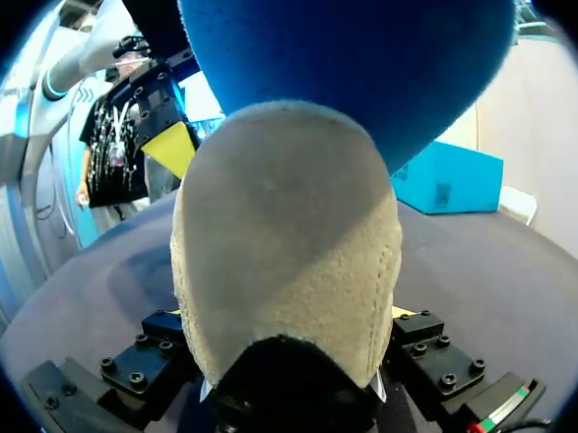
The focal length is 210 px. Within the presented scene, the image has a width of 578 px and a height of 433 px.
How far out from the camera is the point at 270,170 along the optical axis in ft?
0.169

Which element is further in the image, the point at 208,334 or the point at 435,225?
the point at 435,225

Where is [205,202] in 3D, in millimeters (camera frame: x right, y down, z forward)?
(-23, -4, 54)

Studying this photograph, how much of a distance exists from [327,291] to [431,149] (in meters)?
0.374

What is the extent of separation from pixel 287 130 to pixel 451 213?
1.431 ft

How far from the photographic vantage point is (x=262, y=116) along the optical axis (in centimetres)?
5.2

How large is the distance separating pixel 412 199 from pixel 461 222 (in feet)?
0.387

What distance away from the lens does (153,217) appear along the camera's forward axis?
0.377 meters

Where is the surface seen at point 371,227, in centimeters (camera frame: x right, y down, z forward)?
(2.2, 0.3, 5.3)

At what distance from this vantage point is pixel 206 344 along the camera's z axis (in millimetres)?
53

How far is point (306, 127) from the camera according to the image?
0.170ft

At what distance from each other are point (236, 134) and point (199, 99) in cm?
195.4

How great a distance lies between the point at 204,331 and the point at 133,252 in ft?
0.869

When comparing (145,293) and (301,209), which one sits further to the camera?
(145,293)

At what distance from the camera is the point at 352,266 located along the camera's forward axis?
5.1 cm

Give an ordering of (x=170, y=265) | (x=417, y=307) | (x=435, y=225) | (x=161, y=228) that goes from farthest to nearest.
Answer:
(x=161, y=228) > (x=435, y=225) > (x=170, y=265) > (x=417, y=307)

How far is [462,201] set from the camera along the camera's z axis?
32.3 centimetres

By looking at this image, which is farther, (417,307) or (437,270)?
(437,270)

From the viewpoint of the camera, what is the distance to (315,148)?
52 mm

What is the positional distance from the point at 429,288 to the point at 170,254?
29.0cm

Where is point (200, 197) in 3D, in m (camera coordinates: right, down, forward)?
(-0.025, -0.006, 0.054)

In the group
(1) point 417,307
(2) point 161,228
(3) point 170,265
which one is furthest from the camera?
(2) point 161,228

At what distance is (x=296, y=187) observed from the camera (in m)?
0.051
